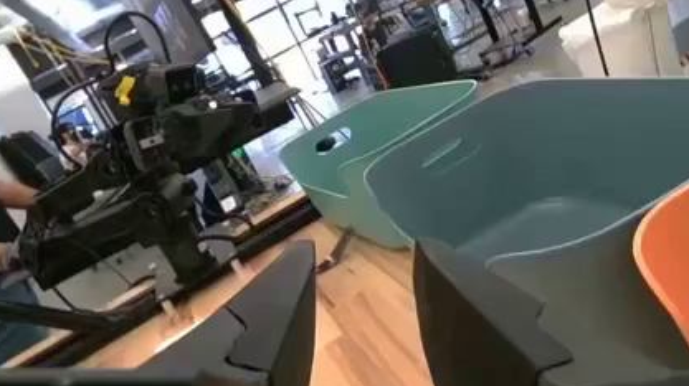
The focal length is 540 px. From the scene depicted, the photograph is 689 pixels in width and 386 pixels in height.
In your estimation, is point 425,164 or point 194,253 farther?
point 194,253

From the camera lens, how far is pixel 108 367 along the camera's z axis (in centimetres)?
65.0

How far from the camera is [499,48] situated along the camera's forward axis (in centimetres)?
463.1

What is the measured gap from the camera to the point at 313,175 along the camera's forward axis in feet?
2.457

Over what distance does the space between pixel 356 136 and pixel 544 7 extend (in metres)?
4.710

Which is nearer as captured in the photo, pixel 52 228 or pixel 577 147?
pixel 577 147

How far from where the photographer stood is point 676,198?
0.772 feet

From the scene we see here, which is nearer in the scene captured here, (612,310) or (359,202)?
(612,310)

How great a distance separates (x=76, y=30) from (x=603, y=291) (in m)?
5.225

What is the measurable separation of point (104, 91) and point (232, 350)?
2.214ft

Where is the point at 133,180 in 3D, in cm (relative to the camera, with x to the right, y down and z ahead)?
(-27.4, -1.6, 68.1)

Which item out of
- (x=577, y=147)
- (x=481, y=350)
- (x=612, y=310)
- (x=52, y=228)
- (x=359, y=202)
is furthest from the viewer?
(x=52, y=228)

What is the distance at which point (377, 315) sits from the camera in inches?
19.13

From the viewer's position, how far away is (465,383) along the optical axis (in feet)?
0.268

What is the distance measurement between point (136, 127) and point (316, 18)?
182.38 inches

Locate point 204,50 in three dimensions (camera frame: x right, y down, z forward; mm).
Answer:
(-288, -292, 1070)

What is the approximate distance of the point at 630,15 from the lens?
2056 mm

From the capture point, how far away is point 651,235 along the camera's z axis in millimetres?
227

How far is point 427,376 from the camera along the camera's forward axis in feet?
1.270

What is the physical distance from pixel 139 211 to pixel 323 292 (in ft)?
0.921

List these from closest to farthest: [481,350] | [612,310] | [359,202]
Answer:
[481,350] < [612,310] < [359,202]

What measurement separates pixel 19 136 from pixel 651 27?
185.38 inches

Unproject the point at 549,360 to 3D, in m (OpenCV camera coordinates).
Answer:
(0.023, 0.019, 0.063)
